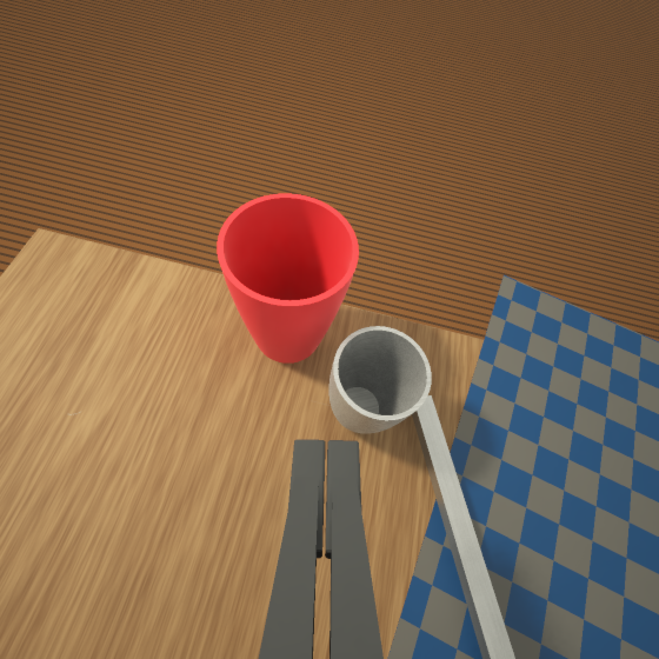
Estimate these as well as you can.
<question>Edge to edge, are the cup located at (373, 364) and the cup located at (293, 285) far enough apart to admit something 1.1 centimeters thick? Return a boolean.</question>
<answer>true</answer>
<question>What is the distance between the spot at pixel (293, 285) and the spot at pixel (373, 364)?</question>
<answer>about 8.3 centimeters</answer>
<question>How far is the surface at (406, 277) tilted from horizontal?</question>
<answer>about 0°</answer>
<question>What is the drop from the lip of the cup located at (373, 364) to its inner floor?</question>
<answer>about 7.4 centimeters</answer>
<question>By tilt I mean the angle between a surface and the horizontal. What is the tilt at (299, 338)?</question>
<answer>about 84°</answer>
